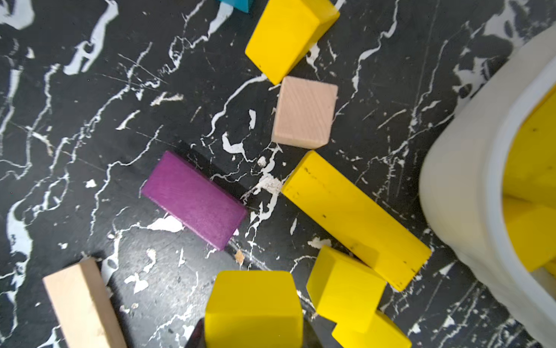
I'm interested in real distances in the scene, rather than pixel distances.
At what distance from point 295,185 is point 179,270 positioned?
3.54 inches

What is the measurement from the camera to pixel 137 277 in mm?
154

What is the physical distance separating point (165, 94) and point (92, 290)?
121 millimetres

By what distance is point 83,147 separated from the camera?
152 millimetres

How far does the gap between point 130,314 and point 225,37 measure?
0.578 feet

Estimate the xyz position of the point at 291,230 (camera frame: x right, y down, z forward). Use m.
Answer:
(0.008, 0.034, 0.162)

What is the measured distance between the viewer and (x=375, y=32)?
0.549ft

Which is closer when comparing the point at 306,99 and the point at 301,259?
the point at 306,99

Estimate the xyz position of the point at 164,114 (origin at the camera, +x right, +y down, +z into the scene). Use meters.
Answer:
(-0.072, -0.035, 0.156)

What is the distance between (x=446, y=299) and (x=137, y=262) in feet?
0.660

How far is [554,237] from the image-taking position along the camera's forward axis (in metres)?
0.126

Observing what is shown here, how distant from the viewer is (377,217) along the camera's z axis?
5.95 inches

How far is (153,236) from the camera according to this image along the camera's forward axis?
15.5 centimetres

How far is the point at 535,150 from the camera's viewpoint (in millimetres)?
122

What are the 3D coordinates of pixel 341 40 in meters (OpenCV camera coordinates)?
(0.038, -0.077, 0.165)

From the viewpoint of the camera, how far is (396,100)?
6.62 inches

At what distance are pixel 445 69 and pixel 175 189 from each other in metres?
0.180

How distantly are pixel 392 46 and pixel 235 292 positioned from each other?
0.536 feet

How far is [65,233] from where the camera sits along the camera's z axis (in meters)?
0.150

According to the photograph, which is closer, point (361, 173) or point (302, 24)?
point (302, 24)

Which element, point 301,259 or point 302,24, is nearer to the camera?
point 302,24
